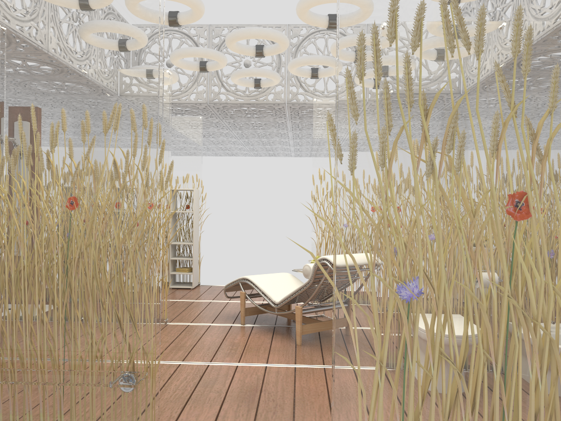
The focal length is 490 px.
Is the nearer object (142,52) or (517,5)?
(517,5)

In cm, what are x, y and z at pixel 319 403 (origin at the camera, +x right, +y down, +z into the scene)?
(24, 119, 299)

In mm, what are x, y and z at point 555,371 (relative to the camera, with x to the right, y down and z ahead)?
(648, 379, 1144)

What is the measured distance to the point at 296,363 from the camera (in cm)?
388

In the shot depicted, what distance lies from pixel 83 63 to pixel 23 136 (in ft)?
1.58

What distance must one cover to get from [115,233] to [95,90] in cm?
73

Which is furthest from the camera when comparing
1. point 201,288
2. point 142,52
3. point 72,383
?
point 201,288

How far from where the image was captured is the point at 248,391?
3.18 meters

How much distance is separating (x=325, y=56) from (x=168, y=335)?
12.4 ft

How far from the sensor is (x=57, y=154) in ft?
8.09

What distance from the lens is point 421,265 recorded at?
3.79ft

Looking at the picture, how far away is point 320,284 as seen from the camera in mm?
4087

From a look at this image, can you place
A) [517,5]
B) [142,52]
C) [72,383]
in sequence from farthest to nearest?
[142,52]
[72,383]
[517,5]

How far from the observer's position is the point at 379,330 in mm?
1160

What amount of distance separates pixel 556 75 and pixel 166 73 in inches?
172

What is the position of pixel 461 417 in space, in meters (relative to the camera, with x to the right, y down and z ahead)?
(0.43, 0.49, 1.15)

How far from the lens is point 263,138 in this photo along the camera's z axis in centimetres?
1101

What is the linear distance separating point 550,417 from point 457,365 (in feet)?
0.82

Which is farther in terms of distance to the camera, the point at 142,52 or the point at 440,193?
the point at 142,52

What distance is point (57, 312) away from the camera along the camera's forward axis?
2466mm

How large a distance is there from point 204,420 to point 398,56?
2.32 meters

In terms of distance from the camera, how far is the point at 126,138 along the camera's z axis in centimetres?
245

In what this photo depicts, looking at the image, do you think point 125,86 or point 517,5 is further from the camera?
point 125,86
